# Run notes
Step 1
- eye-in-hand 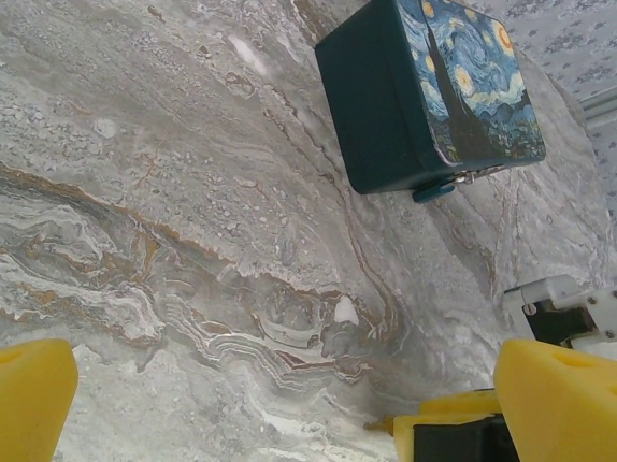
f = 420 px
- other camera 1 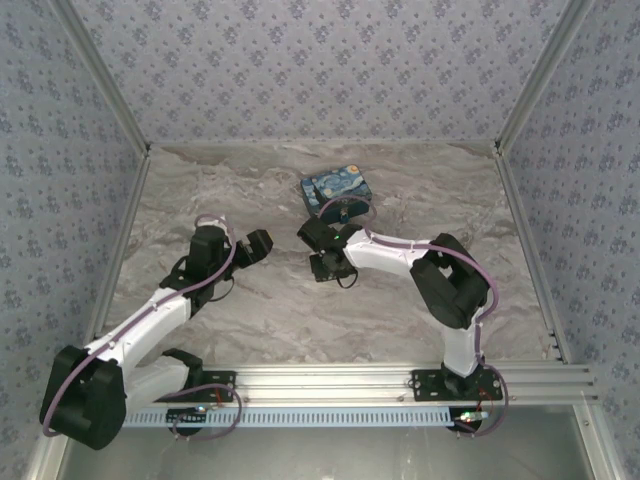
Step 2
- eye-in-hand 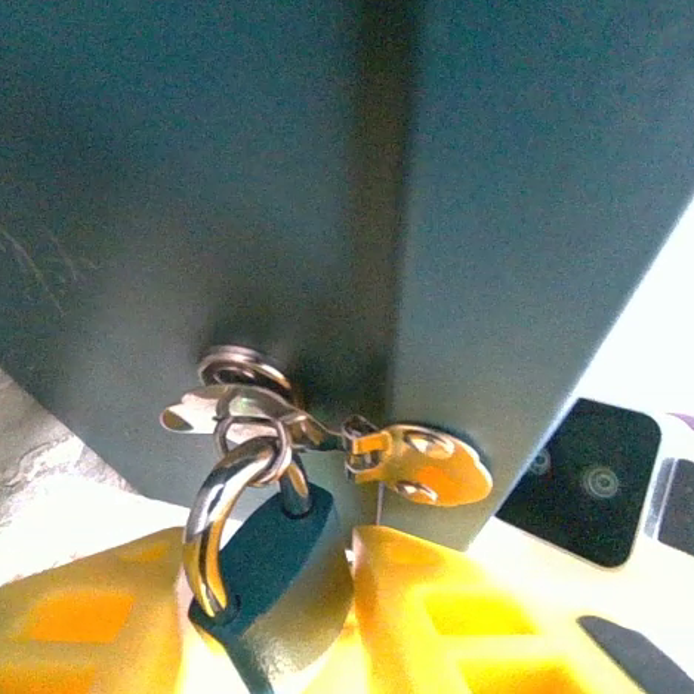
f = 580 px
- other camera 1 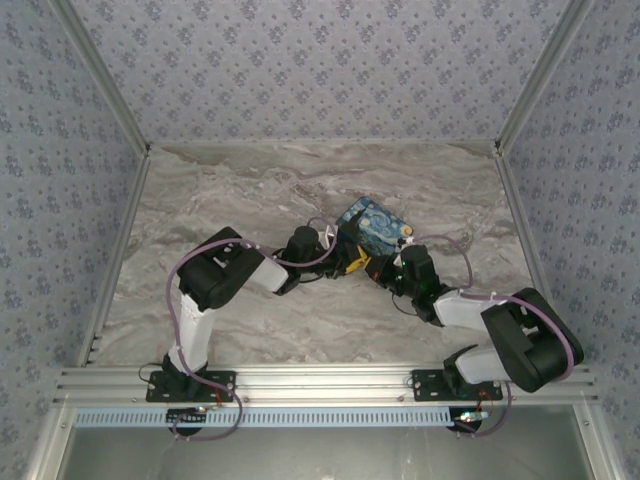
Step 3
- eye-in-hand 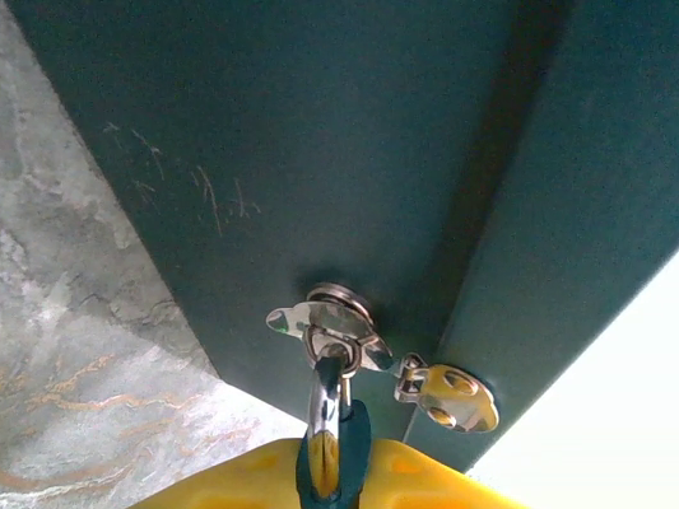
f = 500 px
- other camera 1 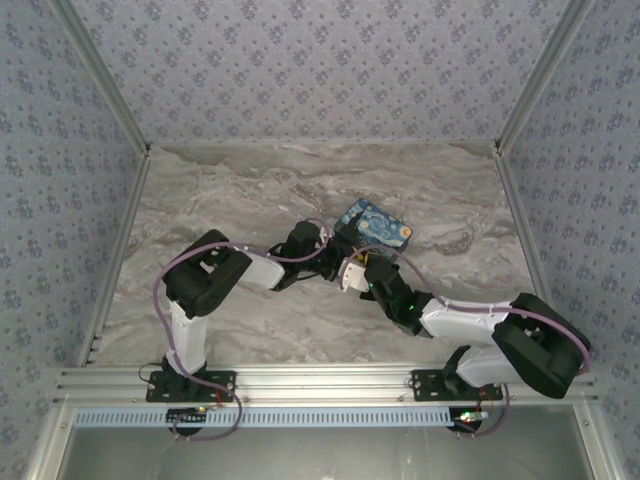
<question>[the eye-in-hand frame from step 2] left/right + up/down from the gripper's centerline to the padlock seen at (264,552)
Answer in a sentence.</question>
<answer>Aiming the tool tip at the padlock seen at (264,552) without moving forward requires 0.002m left and 0.012m up.</answer>
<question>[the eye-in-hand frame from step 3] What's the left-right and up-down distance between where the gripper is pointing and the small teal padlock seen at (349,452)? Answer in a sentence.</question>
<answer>The in-plane displacement between the gripper axis and the small teal padlock seen at (349,452) amounts to 0.003m right and 0.013m up.</answer>
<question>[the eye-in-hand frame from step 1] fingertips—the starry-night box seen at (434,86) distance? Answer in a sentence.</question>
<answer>The distance separating the starry-night box seen at (434,86) from the fingertips is 0.226m.</answer>
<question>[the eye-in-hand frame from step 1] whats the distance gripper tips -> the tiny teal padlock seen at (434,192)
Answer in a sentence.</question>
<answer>From the fingertips, the distance to the tiny teal padlock seen at (434,192) comes to 0.275m.</answer>
